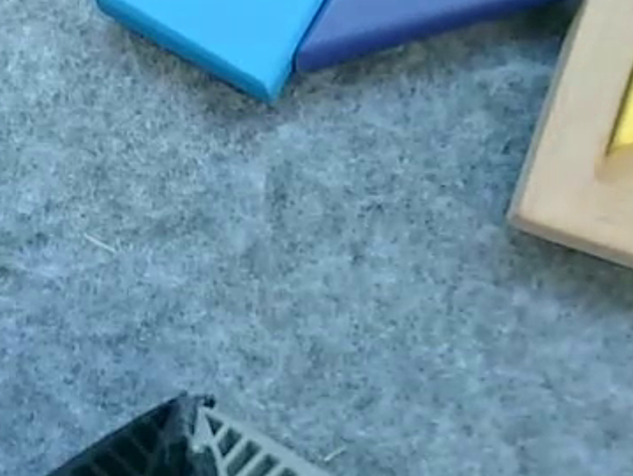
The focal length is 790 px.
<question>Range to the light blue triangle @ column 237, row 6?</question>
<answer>The light blue triangle @ column 237, row 6 appears at a camera distance of 13.0 cm.</answer>
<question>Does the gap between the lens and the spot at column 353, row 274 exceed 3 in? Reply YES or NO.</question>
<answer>YES</answer>
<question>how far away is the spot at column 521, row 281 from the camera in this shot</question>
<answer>The range from the camera to the spot at column 521, row 281 is 13.2 cm.</answer>
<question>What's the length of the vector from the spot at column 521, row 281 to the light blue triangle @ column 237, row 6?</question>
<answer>As the crow flies, the spot at column 521, row 281 to the light blue triangle @ column 237, row 6 is 6.3 cm.</answer>
